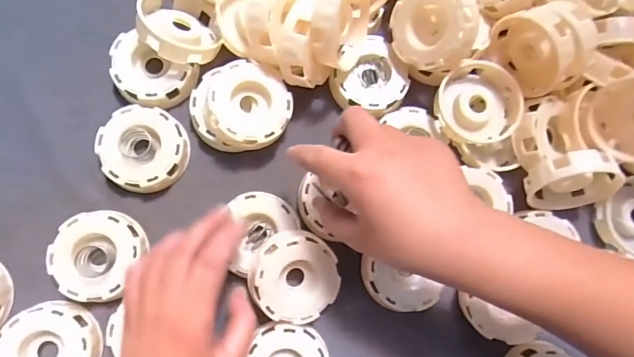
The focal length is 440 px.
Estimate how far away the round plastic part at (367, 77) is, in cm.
37.0
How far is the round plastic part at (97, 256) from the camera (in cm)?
33.1
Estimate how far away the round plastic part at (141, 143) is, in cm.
34.5
